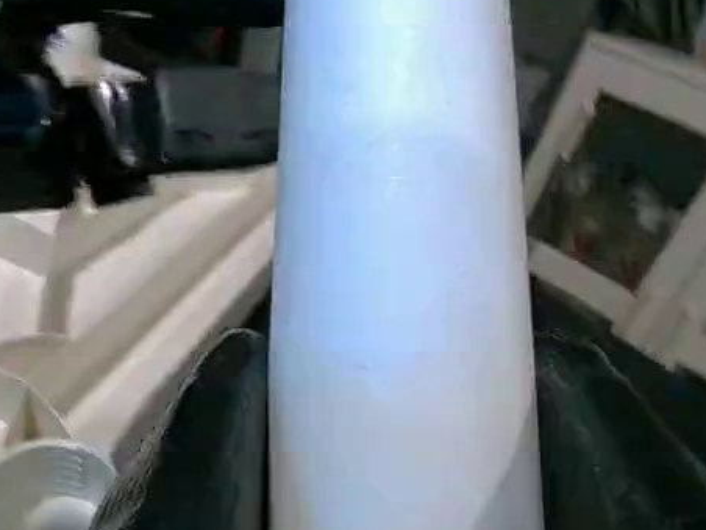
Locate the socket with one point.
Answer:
(36, 512)

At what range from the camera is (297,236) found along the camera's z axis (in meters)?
0.10

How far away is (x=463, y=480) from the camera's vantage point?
0.08 m

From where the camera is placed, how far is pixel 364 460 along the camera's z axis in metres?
0.08

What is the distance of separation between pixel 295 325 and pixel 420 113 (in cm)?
3.9

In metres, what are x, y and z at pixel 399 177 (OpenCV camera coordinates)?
(0.007, -0.013, 0.097)

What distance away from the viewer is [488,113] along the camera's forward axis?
4.08 inches

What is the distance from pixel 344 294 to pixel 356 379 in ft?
0.04

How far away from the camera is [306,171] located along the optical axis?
0.10 m

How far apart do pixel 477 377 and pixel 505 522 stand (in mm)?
20

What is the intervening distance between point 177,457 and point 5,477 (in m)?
0.23

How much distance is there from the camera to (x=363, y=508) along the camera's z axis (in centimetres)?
8.0

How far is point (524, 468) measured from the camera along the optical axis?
0.284 ft

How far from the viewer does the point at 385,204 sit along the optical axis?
0.312ft

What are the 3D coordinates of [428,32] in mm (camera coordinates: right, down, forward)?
(12, -38, 105)
